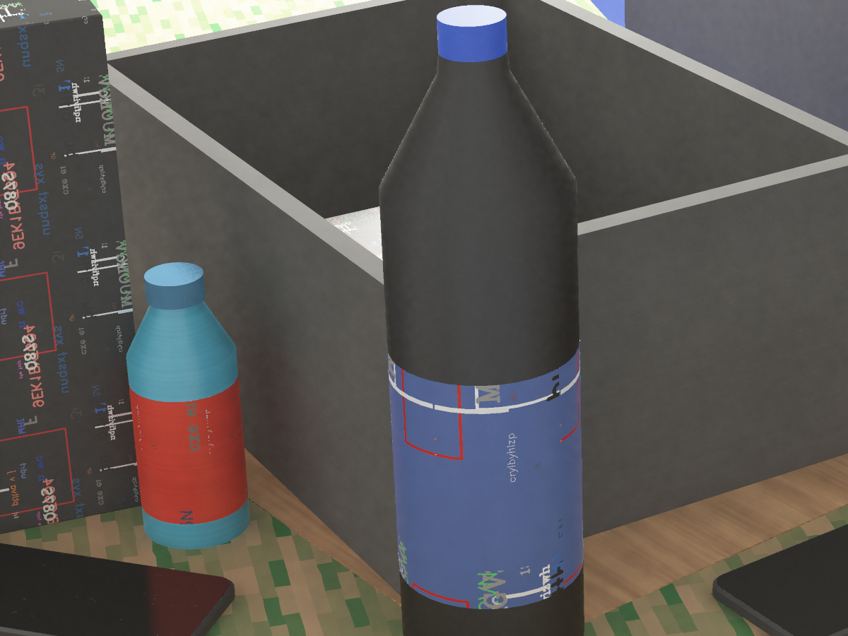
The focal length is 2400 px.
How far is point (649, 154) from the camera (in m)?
1.444
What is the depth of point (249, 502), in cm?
129.3
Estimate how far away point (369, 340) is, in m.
1.157
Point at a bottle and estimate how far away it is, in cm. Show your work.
Location: (483, 351)
Opposite edges: (386, 323), (579, 319)
Apparent size = sqrt((579 - 386)^2 + (323 - 319)^2) = 193 px
True size: about 8.6 cm
Distance from the camera = focal length * true size / apparent size = 2400 * 8.6 / 193 = 106.9 cm
